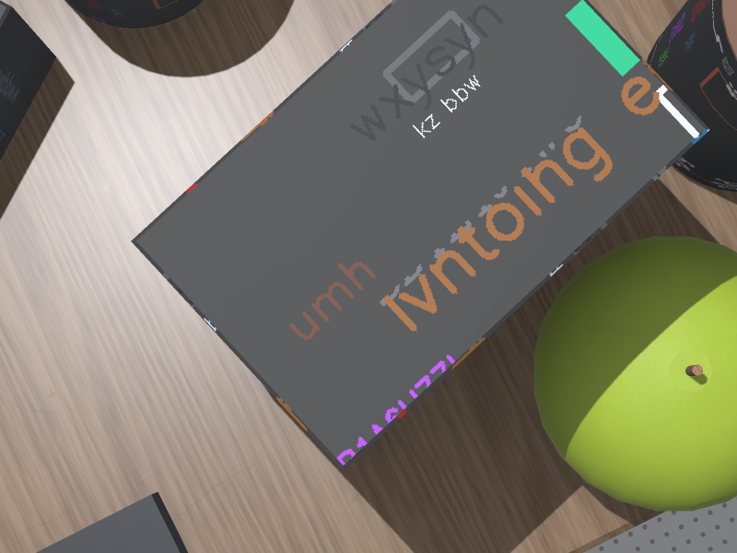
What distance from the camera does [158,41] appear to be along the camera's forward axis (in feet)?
1.811

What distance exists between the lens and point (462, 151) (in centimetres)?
39.3

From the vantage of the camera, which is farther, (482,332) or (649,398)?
(649,398)

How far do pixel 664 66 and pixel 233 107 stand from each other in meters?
0.120

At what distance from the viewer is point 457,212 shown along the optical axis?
0.392 metres

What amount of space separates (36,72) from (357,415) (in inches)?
7.47

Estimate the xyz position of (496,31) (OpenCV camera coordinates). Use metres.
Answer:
(0.025, -0.047, 0.394)

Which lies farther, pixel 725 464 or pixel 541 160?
pixel 725 464

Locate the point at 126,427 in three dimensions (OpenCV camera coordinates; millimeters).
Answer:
(-65, 40, 545)

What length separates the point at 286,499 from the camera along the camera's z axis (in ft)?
1.785

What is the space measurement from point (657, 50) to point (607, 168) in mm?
140

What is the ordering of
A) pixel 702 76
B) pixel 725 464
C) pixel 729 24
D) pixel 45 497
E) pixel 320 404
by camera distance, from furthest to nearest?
pixel 45 497 → pixel 725 464 → pixel 702 76 → pixel 729 24 → pixel 320 404

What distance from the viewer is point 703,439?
1.588ft

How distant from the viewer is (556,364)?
0.498 metres

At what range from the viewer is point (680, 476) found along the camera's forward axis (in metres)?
0.490

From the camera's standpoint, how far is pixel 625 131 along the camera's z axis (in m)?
0.393

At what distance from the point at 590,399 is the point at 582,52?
4.76 inches

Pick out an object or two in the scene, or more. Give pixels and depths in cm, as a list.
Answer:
- box (415, 201): 39.2 cm
